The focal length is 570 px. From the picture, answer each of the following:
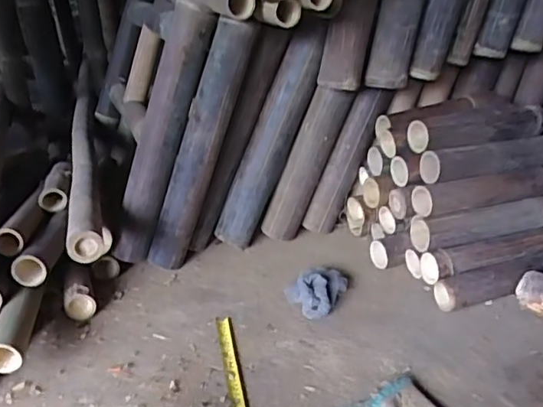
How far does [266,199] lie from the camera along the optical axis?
114.1 cm

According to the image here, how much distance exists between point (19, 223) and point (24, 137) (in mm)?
636

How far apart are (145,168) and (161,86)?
0.498ft

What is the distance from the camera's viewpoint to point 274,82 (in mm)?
1029

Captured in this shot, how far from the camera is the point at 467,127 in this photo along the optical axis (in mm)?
1011

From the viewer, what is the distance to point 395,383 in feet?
2.568

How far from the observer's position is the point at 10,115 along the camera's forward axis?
5.344 ft

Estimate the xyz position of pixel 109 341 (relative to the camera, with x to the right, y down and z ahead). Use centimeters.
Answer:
(-26.8, 22.8, 93.4)

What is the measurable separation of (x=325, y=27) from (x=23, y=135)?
103.5cm

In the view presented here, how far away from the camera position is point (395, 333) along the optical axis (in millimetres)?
914

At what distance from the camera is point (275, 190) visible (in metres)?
1.147

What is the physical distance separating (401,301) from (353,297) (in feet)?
0.271

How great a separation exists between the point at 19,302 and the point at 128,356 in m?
0.194

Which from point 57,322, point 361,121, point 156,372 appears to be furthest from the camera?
point 361,121

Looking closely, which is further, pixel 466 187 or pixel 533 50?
pixel 533 50

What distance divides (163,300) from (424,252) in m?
0.465

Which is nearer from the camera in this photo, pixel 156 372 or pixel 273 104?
pixel 156 372

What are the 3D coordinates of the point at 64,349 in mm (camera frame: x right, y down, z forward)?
(-339, 239, 927)

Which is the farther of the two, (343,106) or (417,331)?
(343,106)

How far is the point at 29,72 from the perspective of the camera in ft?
6.021

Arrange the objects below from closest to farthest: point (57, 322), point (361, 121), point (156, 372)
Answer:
point (156, 372), point (57, 322), point (361, 121)

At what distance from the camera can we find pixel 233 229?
1137 millimetres

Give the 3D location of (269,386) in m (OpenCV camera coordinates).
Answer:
(-0.003, 0.267, 0.829)
